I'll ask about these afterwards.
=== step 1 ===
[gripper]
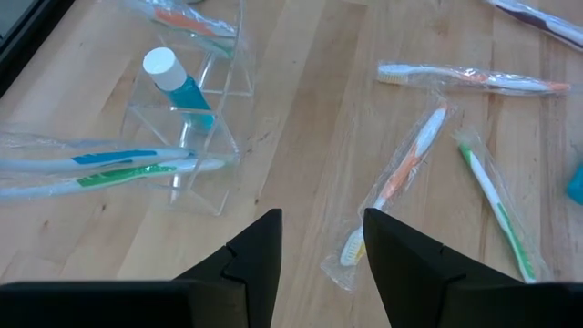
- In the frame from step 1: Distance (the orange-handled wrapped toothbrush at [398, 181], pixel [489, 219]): 80 millimetres.
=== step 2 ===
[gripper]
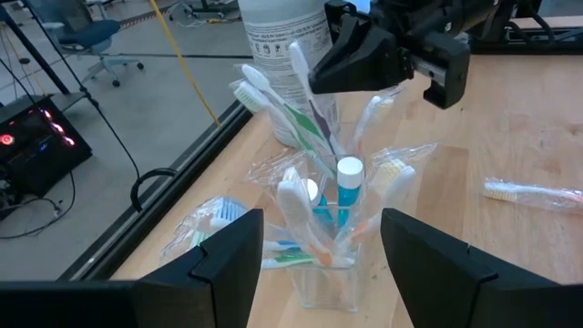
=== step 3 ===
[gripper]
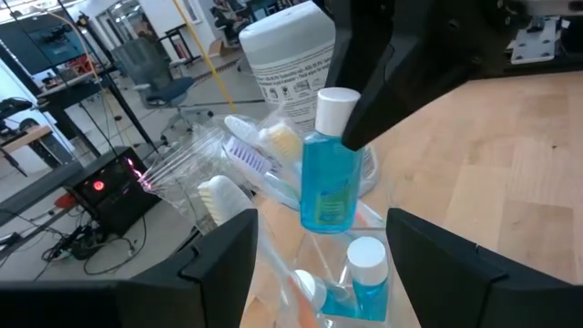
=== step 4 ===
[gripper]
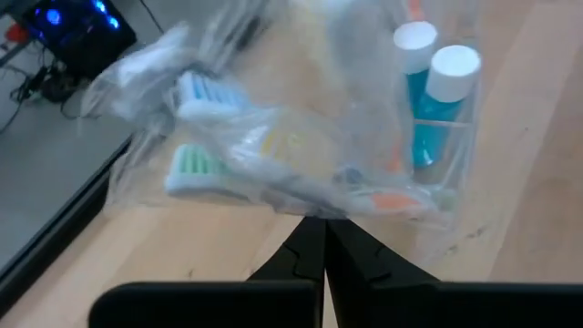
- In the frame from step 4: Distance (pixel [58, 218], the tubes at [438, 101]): 321 millimetres.
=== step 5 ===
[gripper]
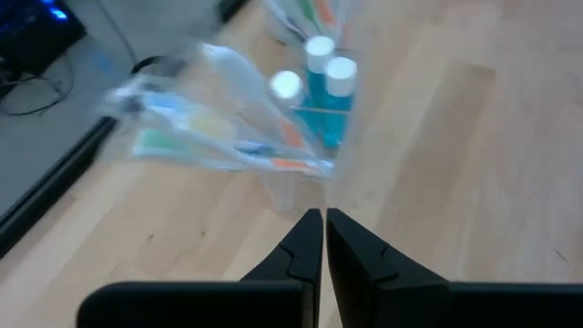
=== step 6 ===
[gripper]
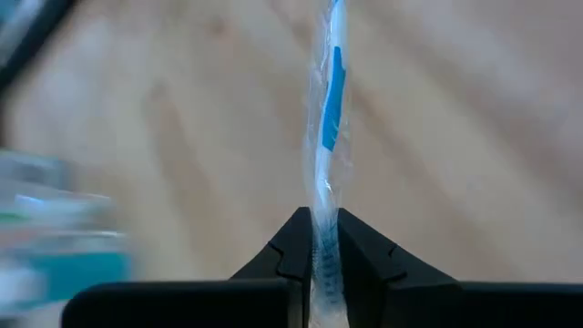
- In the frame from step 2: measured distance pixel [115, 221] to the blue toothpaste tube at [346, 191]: 1710 millimetres.
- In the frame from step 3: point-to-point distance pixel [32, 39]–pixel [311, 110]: 2882 millimetres.
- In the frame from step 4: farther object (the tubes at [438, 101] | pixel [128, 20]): Pixel [128, 20].
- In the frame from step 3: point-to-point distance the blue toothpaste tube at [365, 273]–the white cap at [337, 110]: 94 millimetres.
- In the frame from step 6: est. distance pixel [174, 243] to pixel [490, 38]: 287 millimetres.
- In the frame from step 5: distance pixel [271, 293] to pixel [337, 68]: 205 millimetres.
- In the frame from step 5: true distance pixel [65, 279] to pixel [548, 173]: 441 millimetres.
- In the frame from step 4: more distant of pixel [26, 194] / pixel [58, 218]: Pixel [26, 194].
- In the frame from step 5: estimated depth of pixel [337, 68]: 217 millimetres.
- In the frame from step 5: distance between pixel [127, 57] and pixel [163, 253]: 1929 millimetres.
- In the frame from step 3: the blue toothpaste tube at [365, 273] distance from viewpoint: 168 millimetres.
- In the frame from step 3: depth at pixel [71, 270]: 1980 millimetres.
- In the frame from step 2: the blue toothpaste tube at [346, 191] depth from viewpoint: 266 millimetres.
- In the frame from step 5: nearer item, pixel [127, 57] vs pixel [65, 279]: Pixel [65, 279].
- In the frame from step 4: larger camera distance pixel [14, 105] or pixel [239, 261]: Pixel [14, 105].
